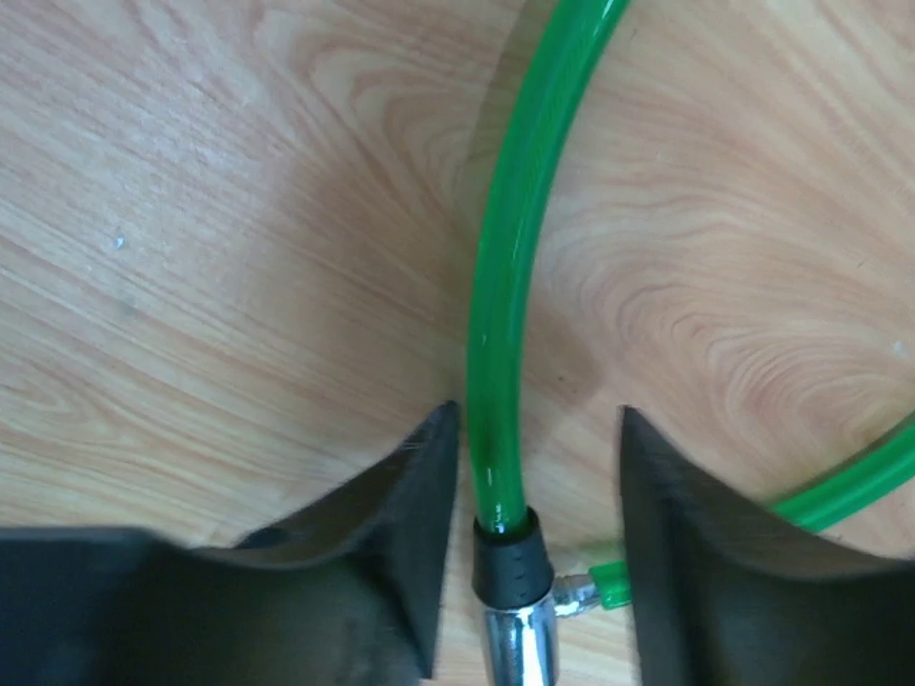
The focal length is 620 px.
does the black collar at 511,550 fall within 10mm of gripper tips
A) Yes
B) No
B) No
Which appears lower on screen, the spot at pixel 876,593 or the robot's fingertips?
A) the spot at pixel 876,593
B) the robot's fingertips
A) the spot at pixel 876,593
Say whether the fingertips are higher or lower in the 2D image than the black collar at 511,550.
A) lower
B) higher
B) higher
